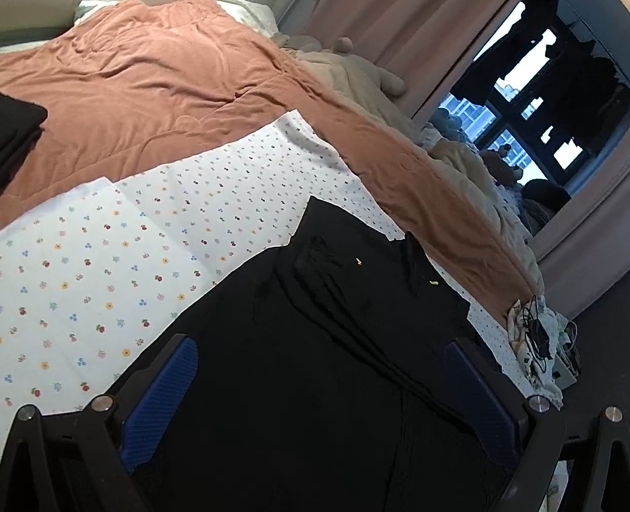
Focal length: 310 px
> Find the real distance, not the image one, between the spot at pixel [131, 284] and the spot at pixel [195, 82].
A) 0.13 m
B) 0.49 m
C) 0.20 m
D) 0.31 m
B) 0.49 m
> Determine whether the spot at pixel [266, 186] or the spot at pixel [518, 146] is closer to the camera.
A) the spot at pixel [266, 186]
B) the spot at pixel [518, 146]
A) the spot at pixel [266, 186]
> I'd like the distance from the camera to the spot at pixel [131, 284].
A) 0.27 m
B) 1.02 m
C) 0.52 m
A) 0.27 m
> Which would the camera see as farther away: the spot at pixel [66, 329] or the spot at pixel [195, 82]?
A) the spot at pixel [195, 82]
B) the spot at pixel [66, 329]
A) the spot at pixel [195, 82]
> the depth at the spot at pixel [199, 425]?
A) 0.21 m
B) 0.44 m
A) 0.21 m
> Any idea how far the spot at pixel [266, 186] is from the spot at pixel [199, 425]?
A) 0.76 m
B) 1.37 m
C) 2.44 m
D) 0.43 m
D) 0.43 m
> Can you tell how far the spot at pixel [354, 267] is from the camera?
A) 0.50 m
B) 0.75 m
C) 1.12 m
A) 0.50 m
